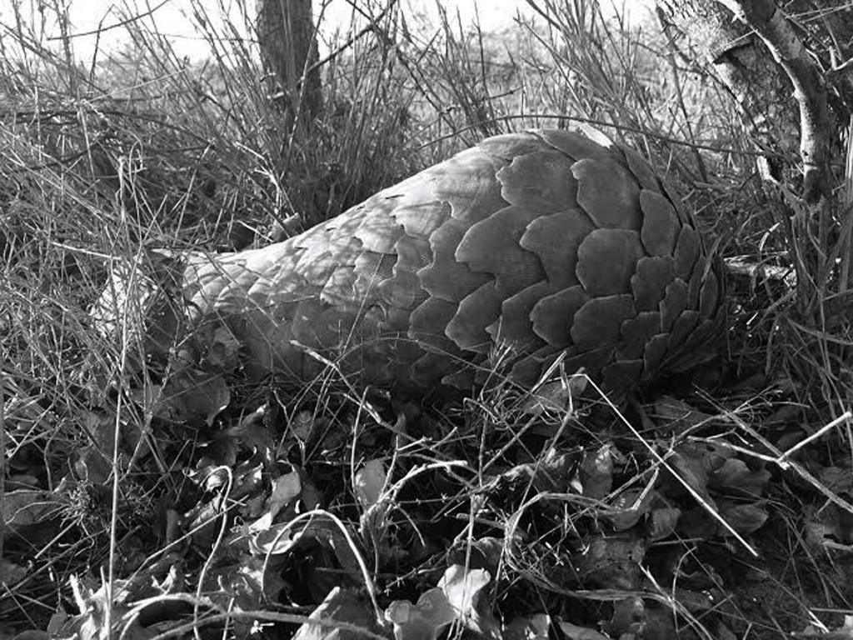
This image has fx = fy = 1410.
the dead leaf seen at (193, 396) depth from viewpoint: 1.13 meters.
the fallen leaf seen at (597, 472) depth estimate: 1.02 meters.
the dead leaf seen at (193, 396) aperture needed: 0.04 meters.
